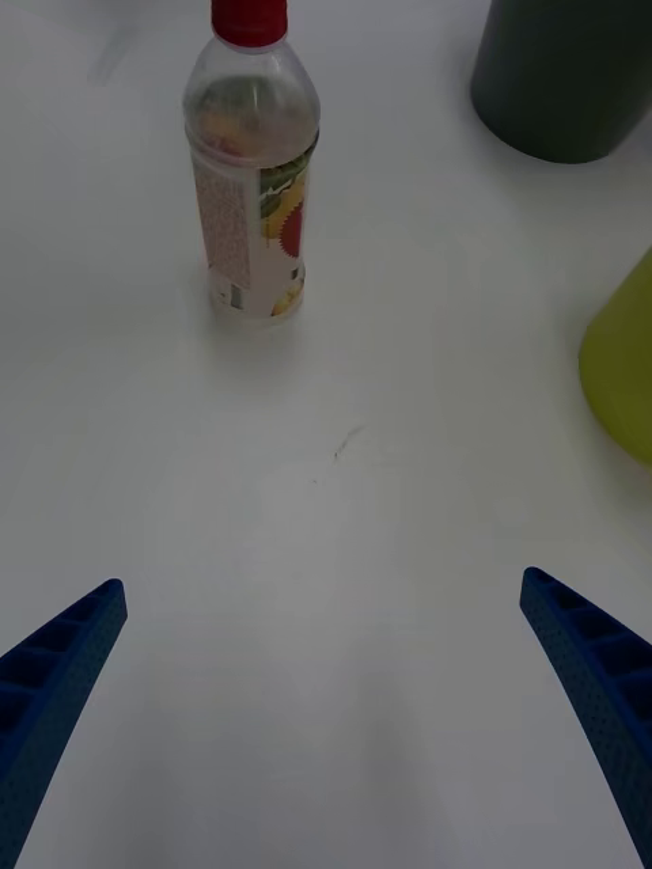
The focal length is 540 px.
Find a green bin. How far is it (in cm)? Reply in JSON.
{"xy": [624, 361], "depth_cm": 35.0}
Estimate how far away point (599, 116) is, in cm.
43.7
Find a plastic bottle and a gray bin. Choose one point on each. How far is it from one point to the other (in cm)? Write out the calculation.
Plastic bottle: at (253, 175), depth ≈ 25.9 cm
Gray bin: at (564, 75), depth ≈ 41.0 cm
Offset across the image ≈ 27.1 cm
Depth offset = 41.0 - 25.9 = 15.1 cm
Distance = sqrt(offset across the image^2 + depth offset^2) = sqrt(27.1^2 + 15.1^2) = 31.0 cm
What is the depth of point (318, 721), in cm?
29.9
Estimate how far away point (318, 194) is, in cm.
43.5
